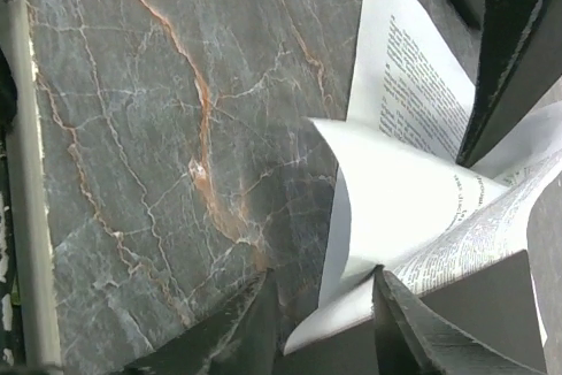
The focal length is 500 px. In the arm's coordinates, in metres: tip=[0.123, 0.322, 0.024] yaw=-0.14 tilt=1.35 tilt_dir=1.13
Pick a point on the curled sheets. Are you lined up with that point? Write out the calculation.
Curled sheets: pixel (407, 177)
Where the gripper would land if lowered vertically: (280, 287)
Gap right in the picture ≈ 0.011 m
Gap up in the picture ≈ 0.031 m
Picture right, in the arm's axes = (cos(yaw), sin(yaw)) = (cos(-0.14), sin(-0.14)) = (0.990, -0.140)
Picture up, in the arm's axes = (-sin(yaw), cos(yaw)) = (0.140, 0.990)
Move = gap right · picture right + gap up · picture up = 0.011 · (0.990, -0.140) + 0.031 · (0.140, 0.990) = (0.015, 0.029) m
Goal = tip + move = (0.123, 0.322) + (0.015, 0.029) = (0.138, 0.351) m
Length of the move = √(0.015² + 0.029²) = 0.033 m
Lined up (within 0.02 m)? 0.033 ≥ 0.02, so no
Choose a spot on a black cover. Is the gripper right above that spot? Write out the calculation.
Black cover: pixel (464, 315)
Where the gripper would land if lowered vertically: (280, 287)
Gap right in the picture ≈ 0.146 m
Gap up in the picture ≈ 0.005 m (as if seen from straight overhead; perspective puts the point's pixel below the landing spot)
Picture right, in the arm's axes = (cos(yaw), sin(yaw)) = (cos(-0.14), sin(-0.14)) = (0.990, -0.140)
Picture up, in the arm's axes = (-sin(yaw), cos(yaw)) = (0.140, 0.990)
Move = gap right · picture right + gap up · picture up = 0.146 · (0.990, -0.140) + 0.005 · (0.140, 0.990) = (0.145, -0.015) m
Goal = tip + move = (0.123, 0.322) + (0.145, -0.015) = (0.268, 0.307) m
Length of the move = √(0.145² + (-0.015)²) = 0.146 m
Lined up (within 0.02 m)? 0.146 ≥ 0.02, so no
